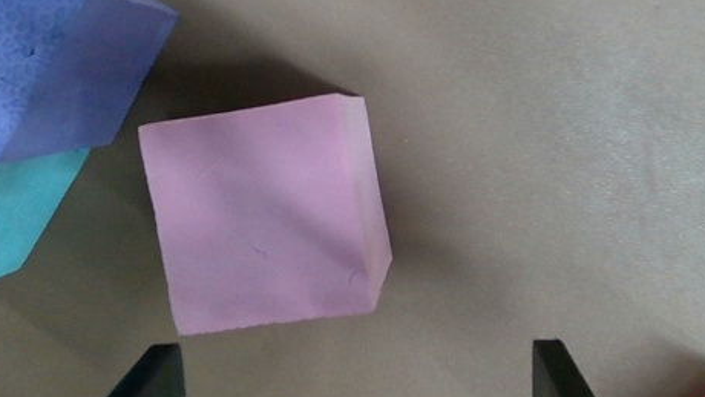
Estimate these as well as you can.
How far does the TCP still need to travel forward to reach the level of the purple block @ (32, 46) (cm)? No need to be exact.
Around 1 cm to go.
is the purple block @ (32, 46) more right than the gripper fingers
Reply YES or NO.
NO.
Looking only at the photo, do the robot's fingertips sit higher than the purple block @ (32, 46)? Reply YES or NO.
NO.
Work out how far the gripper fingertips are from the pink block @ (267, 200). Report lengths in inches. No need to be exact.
2 in in a straight line.
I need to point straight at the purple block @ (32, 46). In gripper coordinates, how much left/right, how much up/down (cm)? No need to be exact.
It's 9 cm to the left and 8 cm up in the gripper's frame.
